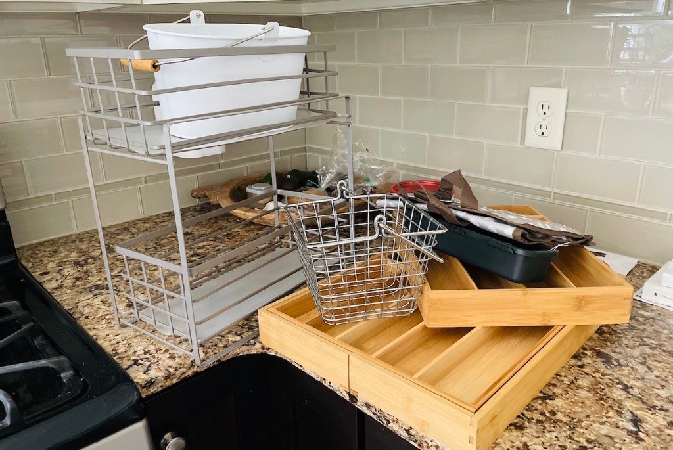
If I'm looking through this camera, how far away is the silver wire basket seen at (363, 254)? A rough figure will do. Answer in a sentence.
I'd estimate 88 centimeters.

If I'm looking through this camera, how far away is the white plastic bucket seen at (226, 74)? A rough figure will do. Answer in a sentence.
I'd estimate 85 centimeters.

If I'm looking through this camera, how far away is the second bamboo tray seen at (526, 302)? A rough figure will do. Answer in a sentence.
I'd estimate 85 centimeters.

If I'm looking through this camera, how far away is the brown patterned cloth seen at (493, 217)? A rough figure will do. Answer in a sentence.
I'd estimate 91 centimeters.

If I'm looking through this camera, how far away is the bamboo drawer organizer tray seen at (455, 357)? A rough figure will do. Answer in a sentence.
I'd estimate 84 centimeters.

Estimate, in the real 3D scene, the distance from the silver wire basket seen at (363, 254) to the bamboo drawer organizer tray seen at (455, 357). A rough figure will do. Tell me briefly.
Roughly 16 centimeters in a straight line.

Estimate the silver wire basket seen at (363, 254)'s real width, not how big it looks in the image. A rough figure will do. Tell me briefly.
Looks like 18 centimeters.

